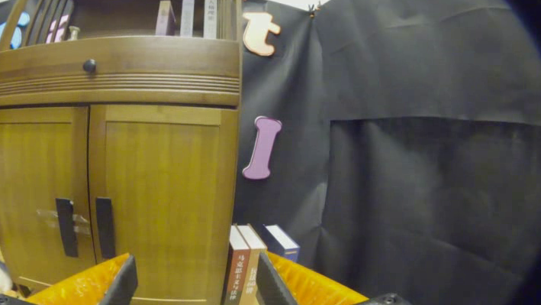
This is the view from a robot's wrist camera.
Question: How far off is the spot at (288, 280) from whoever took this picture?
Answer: 12.1 centimeters.

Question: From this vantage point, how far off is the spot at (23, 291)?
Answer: 28.5 centimeters.

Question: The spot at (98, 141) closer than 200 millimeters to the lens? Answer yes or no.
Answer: No.

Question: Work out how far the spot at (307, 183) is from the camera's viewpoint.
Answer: 118.7 centimeters.

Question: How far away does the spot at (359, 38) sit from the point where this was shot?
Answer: 90.2 centimeters.

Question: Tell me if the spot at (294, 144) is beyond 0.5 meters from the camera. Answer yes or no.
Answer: Yes.

